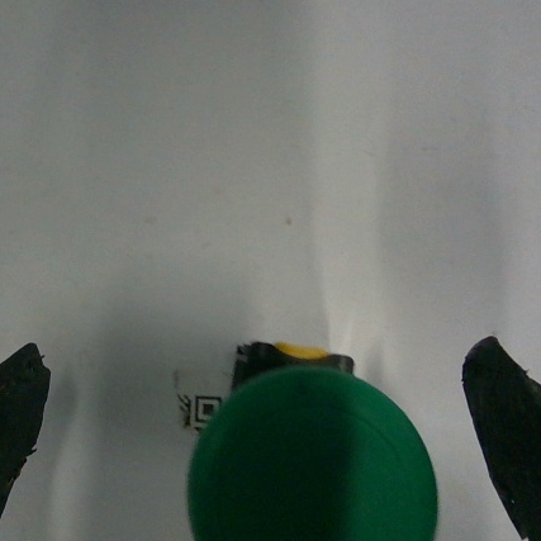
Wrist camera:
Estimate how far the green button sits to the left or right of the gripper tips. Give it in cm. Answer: right: 0.7
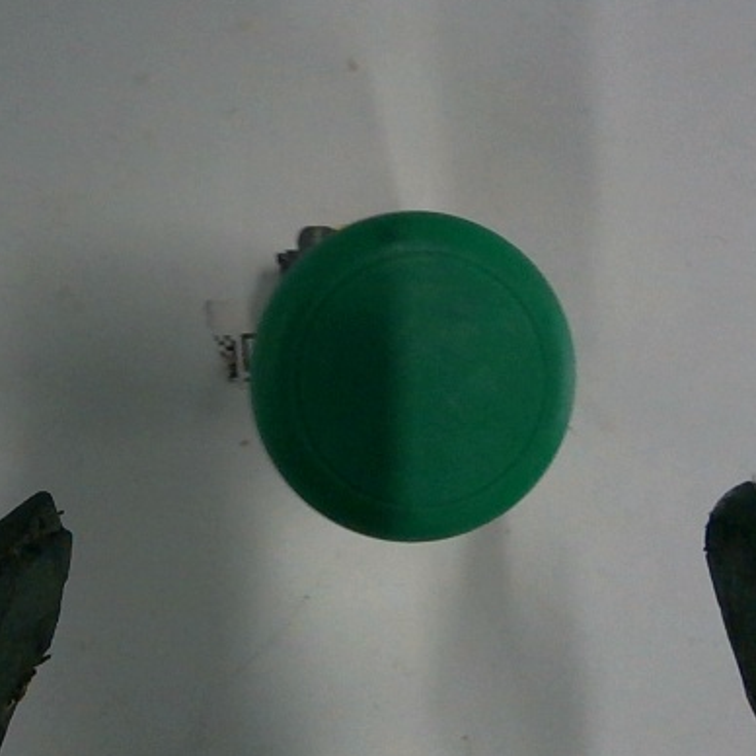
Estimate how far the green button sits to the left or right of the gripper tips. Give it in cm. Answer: right: 0.2
